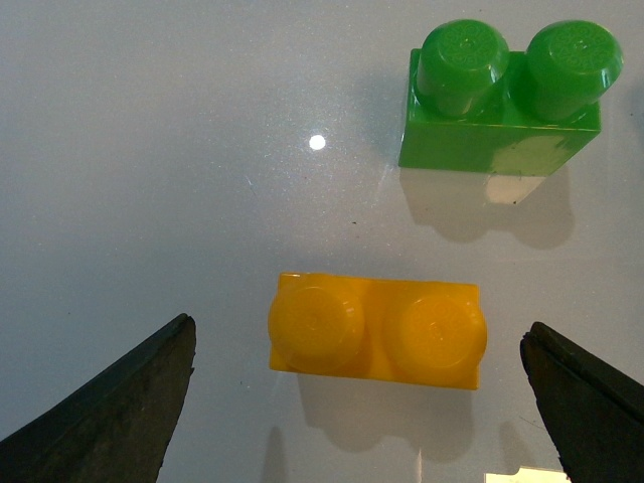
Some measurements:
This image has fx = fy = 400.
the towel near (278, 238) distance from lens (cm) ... Towel not found.
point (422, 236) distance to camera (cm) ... 17.1
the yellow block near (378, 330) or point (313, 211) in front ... yellow block near (378, 330)
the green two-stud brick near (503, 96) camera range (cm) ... 13.3
